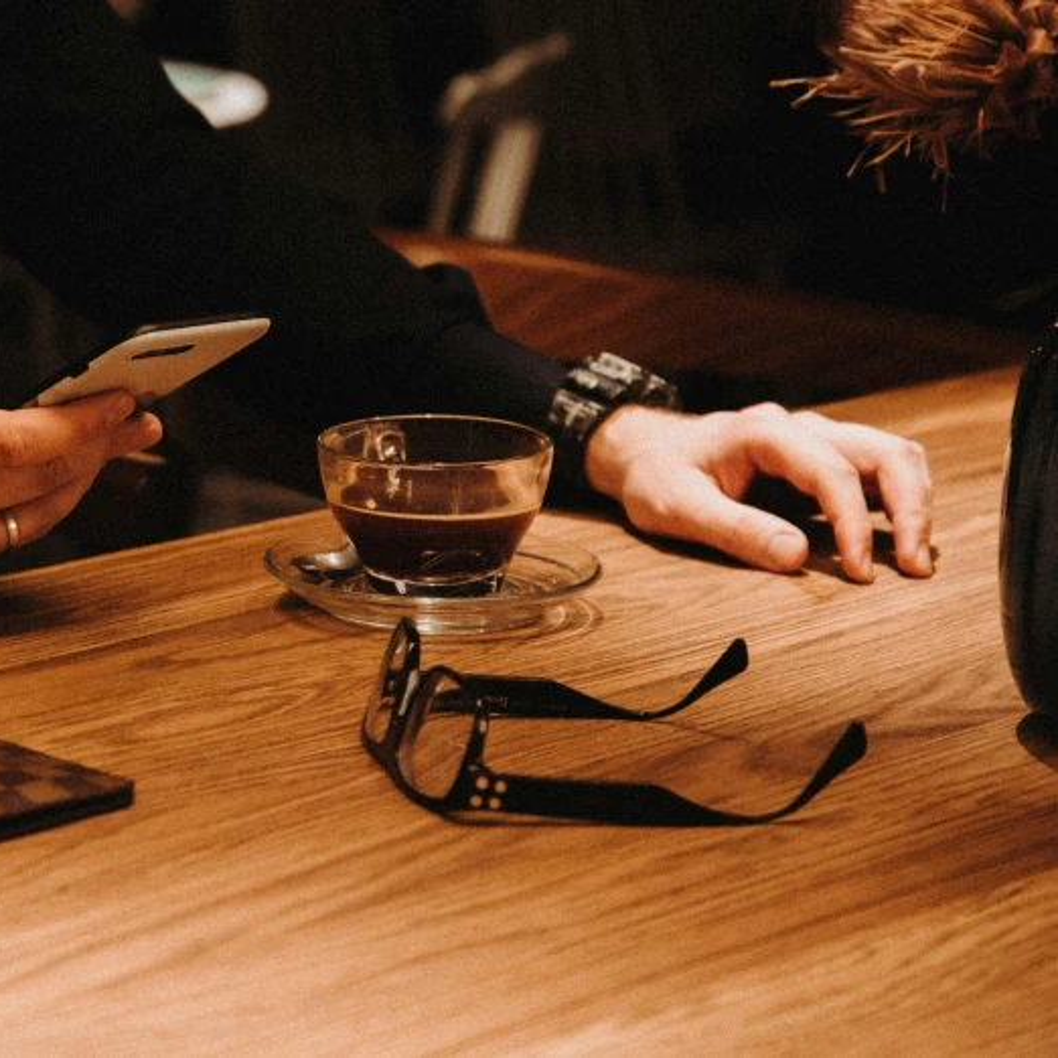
[request] What depth would a depth sensor at the camera report for the glass saucer @ (444, 617)?
[1] 106.4 centimetres
[2] 164.8 centimetres
[3] 255.0 centimetres
[4] 394.6 centimetres
[reply] [1] 106.4 centimetres
[request] The glass saucer @ (444, 617) — real length?
[1] 5.8 centimetres
[2] 2.9 centimetres
[3] 11.7 centimetres
[4] 1.5 centimetres
[reply] [3] 11.7 centimetres
[request] Could you tell me how far apart the smartphone @ (155, 359) and the glass saucer @ (444, 617) really are?
[1] 22.5 centimetres
[2] 15.6 centimetres
[reply] [2] 15.6 centimetres
[request] The glass cup @ (434, 497): how wide?
[1] 4.1 centimetres
[2] 8.2 centimetres
[reply] [2] 8.2 centimetres
[request] I'm wondering how far the glass cup @ (434, 497) is from the eyeglasses @ (461, 724).
[1] 56.1 centimetres
[2] 12.9 centimetres
[3] 26.8 centimetres
[reply] [2] 12.9 centimetres
